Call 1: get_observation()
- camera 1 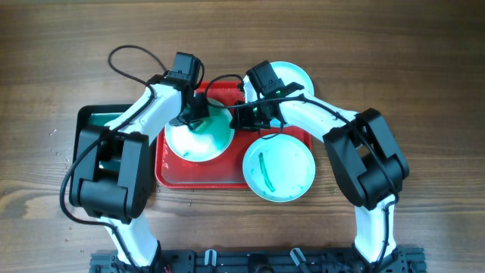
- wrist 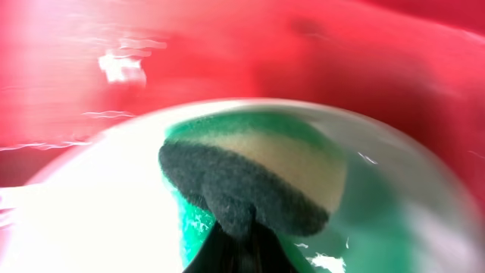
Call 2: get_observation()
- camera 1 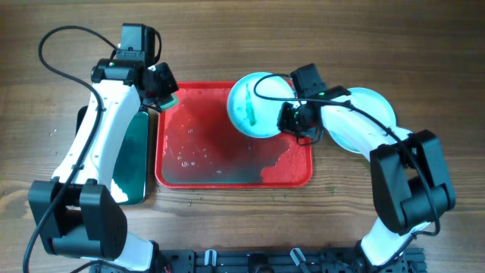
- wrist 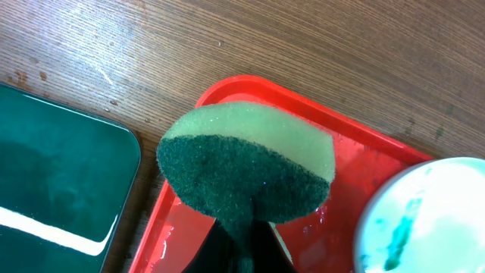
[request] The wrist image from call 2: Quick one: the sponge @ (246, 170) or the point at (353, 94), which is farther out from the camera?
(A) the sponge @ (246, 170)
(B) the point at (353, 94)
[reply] B
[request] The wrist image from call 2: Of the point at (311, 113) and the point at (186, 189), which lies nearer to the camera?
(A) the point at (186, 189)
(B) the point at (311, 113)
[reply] A
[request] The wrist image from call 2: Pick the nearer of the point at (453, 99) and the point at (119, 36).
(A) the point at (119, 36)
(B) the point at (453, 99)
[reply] A
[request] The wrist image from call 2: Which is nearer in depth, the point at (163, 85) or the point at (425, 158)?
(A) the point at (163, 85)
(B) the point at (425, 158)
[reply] A
